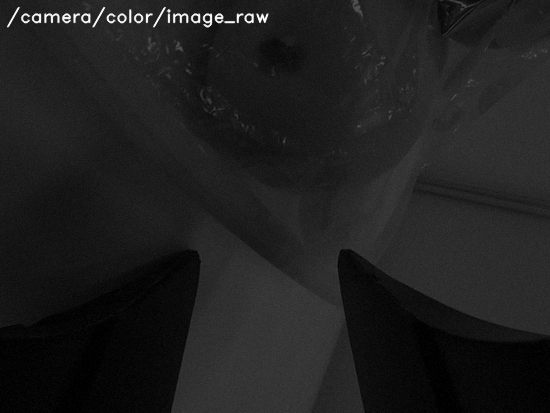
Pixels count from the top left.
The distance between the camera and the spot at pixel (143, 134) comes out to 10cm.
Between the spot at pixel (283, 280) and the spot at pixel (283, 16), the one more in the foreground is the spot at pixel (283, 16).
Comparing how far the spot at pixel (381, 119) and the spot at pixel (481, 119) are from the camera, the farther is the spot at pixel (481, 119).
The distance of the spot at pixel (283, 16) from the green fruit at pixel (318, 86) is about 2cm.
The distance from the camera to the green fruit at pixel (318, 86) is 10cm.
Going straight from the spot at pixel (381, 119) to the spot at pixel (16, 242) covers 11cm.
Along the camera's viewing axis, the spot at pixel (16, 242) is 8cm out.
